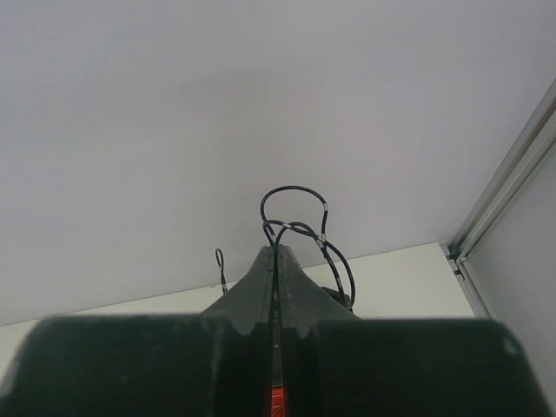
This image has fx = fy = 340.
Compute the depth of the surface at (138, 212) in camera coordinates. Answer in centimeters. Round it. approximately 40 centimeters
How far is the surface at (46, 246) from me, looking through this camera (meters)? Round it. approximately 0.42 meters
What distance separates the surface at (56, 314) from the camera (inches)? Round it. approximately 23 inches
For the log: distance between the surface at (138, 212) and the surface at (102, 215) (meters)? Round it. approximately 0.04 meters
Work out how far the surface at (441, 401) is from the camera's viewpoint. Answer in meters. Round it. approximately 0.03 meters
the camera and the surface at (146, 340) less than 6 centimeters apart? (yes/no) yes
